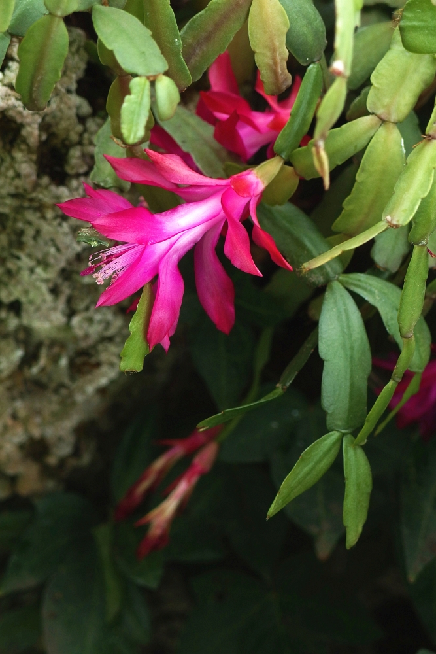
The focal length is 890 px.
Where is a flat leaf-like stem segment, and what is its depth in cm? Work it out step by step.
Location: (344, 360)
Opposite edges: (337, 281), (348, 430)
Apparent span = sqrt((348 - 337)^2 + (430 - 281)^2) = 149 px
Physical span: about 4.7 cm
Depth = focal length * physical span / apparent span = 890 * 4.7 / 149 = 28.1 cm
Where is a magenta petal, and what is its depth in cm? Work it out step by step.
Location: (214, 281)
Opposite edges: (204, 234), (224, 332)
Apparent span = sqrt((224 - 204)^2 + (332 - 234)^2) = 100 px
Physical span: about 3.2 cm
Depth = focal length * physical span / apparent span = 890 * 3.2 / 100 = 28.5 cm
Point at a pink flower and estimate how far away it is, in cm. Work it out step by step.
Location: (176, 238)
Opposite edges: (82, 273), (258, 222)
Apparent span = sqrt((258 - 82)^2 + (273 - 222)^2) = 183 px
Physical span: about 5.6 cm
Depth = focal length * physical span / apparent span = 890 * 5.6 / 183 = 27.2 cm
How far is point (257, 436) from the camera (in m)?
0.381
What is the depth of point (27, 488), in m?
0.421
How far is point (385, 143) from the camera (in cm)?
26.7
